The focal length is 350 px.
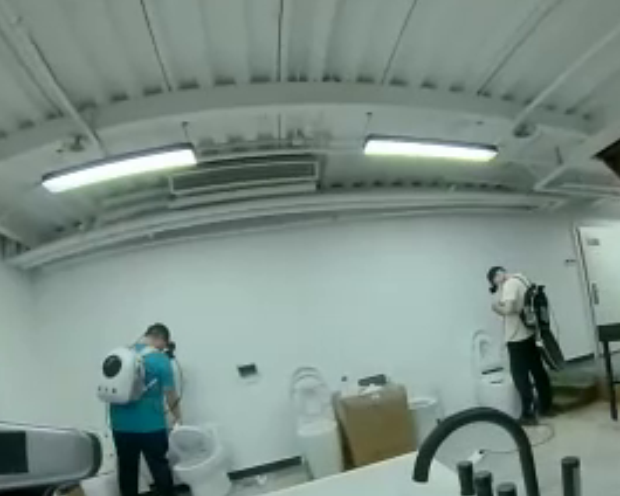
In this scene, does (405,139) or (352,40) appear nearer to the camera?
(352,40)

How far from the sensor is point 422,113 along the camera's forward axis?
2793 mm

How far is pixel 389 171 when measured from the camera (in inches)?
162.84

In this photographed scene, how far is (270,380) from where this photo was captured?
12.028ft

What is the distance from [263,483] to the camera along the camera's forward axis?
3065mm

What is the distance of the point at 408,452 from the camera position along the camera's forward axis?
2.682 m

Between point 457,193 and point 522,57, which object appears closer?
point 522,57

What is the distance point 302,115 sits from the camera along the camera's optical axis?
3.101 meters

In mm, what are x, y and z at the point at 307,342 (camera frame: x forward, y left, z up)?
(3787, 56, -978)

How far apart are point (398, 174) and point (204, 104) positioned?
7.605ft

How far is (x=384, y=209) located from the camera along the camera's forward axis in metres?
4.180

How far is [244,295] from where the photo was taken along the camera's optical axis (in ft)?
12.981

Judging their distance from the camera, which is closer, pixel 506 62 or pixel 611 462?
pixel 611 462

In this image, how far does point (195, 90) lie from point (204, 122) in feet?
1.314

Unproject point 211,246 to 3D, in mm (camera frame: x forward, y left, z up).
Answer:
(4123, 1049, 32)

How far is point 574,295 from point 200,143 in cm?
484.5

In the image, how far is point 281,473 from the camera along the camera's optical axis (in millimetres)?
3204

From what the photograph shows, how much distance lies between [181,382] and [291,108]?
9.012 feet

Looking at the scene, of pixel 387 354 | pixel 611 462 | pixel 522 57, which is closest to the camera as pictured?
pixel 611 462

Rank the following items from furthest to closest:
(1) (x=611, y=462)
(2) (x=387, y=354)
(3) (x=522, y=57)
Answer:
(2) (x=387, y=354), (3) (x=522, y=57), (1) (x=611, y=462)

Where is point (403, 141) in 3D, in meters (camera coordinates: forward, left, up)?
(2.883, -0.694, 0.875)

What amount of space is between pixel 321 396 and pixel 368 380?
0.575m

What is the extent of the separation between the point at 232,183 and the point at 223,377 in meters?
1.872
